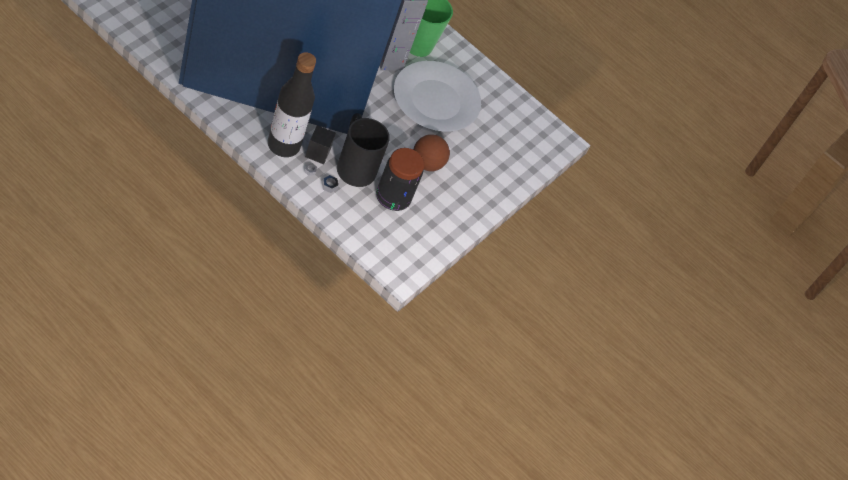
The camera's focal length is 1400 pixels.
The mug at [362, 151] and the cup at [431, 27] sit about 0.34 meters from each other.
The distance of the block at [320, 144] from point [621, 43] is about 1.60 meters.
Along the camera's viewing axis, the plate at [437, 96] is 2.64 meters out.
